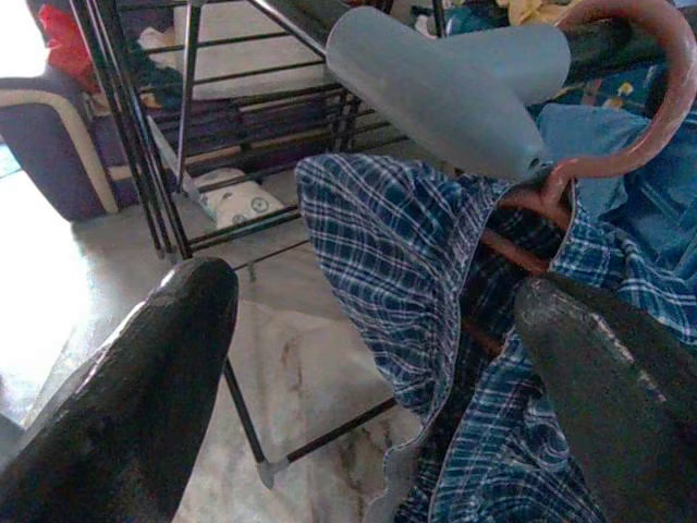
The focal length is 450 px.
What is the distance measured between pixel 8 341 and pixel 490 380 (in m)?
1.252

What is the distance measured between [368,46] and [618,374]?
9.7 centimetres

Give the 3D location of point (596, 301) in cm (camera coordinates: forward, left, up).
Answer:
(7.9, -4.3, -0.7)

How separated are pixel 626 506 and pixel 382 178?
0.223 metres

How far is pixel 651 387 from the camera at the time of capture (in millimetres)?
61

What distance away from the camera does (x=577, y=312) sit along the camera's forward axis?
7.9cm

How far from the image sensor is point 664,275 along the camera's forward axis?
19.0cm

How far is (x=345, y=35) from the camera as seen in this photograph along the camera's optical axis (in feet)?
0.408

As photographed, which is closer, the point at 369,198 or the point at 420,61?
the point at 420,61

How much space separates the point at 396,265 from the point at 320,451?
0.683 meters

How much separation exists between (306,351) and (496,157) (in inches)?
38.99

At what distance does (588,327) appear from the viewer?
0.246 feet

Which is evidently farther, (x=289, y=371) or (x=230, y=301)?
(x=289, y=371)

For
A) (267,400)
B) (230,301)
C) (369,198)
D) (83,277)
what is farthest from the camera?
(83,277)

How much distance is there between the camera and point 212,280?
85 mm

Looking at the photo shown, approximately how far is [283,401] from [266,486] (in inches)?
7.11

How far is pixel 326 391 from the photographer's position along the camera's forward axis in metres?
0.965

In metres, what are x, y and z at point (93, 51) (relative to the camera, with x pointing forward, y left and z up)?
(0.711, 0.424, 0.340)

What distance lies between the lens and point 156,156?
62.1 cm

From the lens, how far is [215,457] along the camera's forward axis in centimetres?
84.7

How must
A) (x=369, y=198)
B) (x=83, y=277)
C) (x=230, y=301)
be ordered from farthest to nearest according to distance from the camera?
(x=83, y=277) → (x=369, y=198) → (x=230, y=301)

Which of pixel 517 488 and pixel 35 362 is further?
pixel 35 362

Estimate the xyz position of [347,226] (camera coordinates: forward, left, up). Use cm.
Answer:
(31.7, 0.5, 2.5)
